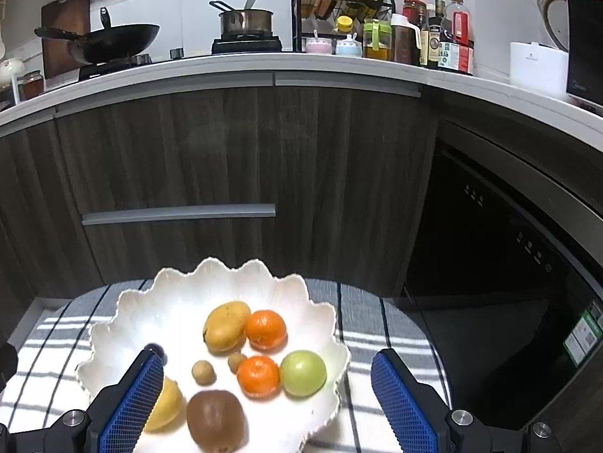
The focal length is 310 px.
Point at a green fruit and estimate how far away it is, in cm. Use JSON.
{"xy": [302, 370], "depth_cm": 29.0}
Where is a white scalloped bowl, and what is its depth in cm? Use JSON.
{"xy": [170, 313], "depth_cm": 39.5}
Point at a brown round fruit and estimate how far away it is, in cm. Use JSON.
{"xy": [215, 414], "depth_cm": 25.6}
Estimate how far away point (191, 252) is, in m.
0.90
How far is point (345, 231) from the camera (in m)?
0.86
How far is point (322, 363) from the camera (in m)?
0.30
